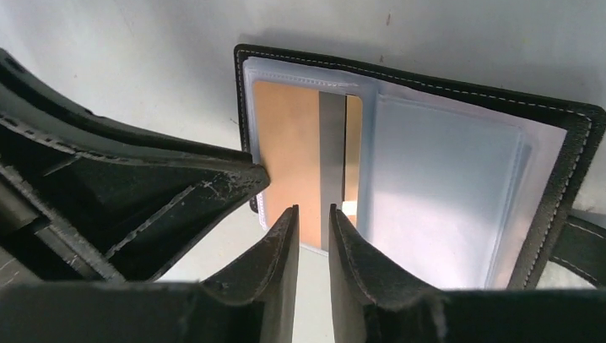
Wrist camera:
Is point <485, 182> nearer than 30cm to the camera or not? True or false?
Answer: True
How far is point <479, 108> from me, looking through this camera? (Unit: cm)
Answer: 12.8
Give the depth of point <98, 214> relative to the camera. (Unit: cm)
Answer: 15.1
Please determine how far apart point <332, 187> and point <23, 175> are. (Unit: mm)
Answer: 120
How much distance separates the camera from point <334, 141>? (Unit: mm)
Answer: 163
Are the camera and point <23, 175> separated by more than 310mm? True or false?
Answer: False
